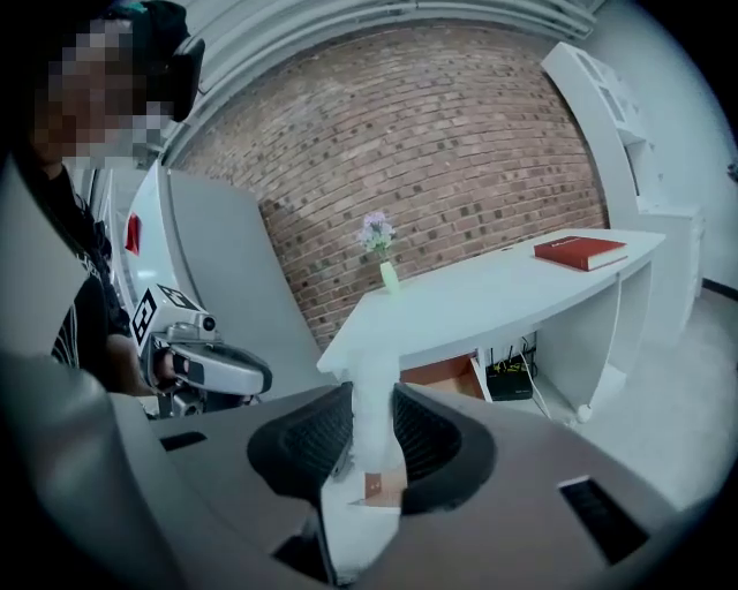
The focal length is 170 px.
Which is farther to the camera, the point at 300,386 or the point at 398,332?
the point at 300,386

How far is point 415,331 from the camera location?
1.288 ft

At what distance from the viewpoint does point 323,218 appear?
2.915 ft

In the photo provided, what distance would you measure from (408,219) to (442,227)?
180 mm

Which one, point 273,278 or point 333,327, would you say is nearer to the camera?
point 273,278

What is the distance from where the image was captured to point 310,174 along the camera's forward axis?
826mm

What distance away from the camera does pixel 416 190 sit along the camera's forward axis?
0.797 metres

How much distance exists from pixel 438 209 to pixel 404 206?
180 mm

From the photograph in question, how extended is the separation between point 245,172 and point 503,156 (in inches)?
61.78

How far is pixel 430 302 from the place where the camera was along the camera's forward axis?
0.519m

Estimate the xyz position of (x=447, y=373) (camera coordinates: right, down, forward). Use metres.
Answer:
(0.219, 0.224, 0.449)

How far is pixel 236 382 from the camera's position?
4.97 inches

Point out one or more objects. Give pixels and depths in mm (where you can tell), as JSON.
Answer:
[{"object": "black box", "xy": [507, 379], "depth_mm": 828}, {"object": "red book", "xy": [579, 251]}]

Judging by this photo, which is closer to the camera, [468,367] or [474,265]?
[468,367]

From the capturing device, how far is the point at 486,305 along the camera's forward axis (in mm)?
370

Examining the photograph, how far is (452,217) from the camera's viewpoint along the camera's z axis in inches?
31.91

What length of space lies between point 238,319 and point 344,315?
580 millimetres

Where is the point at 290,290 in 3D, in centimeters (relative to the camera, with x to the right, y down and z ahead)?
(-45.9, -2.6, 92.9)
